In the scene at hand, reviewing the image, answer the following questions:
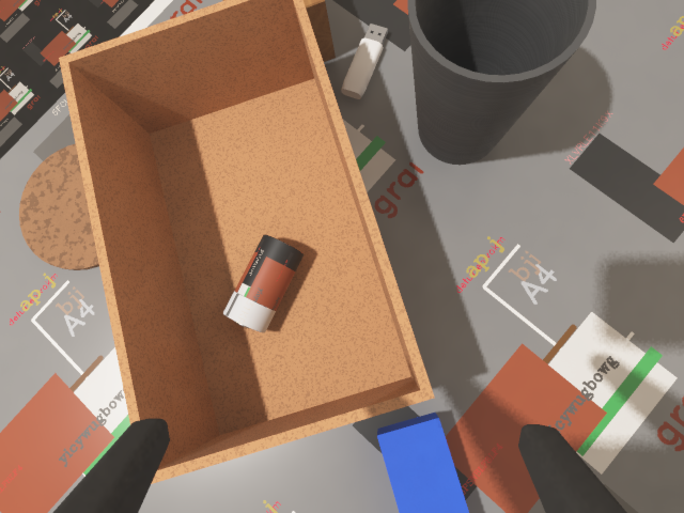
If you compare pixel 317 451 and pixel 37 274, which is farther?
pixel 37 274

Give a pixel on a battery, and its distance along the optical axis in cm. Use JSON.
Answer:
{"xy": [263, 283], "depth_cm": 25.3}

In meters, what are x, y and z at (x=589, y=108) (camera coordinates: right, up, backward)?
(0.150, 0.090, -0.283)

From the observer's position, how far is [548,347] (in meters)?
0.260

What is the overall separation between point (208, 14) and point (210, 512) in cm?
26.3

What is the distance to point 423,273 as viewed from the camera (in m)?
0.274

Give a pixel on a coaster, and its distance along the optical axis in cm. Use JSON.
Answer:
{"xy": [59, 214], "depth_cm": 30.0}

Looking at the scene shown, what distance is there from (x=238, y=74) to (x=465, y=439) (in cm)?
24.4

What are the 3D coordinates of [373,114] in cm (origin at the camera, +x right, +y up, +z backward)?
(2.0, 9.0, -29.6)

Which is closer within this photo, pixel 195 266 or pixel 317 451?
pixel 317 451

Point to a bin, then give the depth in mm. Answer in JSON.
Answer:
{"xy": [193, 213], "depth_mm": 292}

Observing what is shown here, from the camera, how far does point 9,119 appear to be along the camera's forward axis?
1.402m

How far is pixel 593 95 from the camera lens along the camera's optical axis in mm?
284

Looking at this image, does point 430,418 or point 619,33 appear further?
point 619,33

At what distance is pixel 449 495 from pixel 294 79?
0.253 meters

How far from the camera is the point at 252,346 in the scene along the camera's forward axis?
0.273m

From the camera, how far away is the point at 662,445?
24.5cm

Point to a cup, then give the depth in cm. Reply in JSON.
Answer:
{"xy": [490, 47], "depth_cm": 24.9}

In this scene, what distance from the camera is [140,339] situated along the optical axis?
0.213m

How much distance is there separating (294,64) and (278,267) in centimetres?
12.5

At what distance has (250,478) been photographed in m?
0.262

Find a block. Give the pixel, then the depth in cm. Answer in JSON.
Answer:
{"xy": [421, 466], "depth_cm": 23.5}

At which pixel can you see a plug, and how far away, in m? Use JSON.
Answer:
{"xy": [364, 62], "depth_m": 0.293}
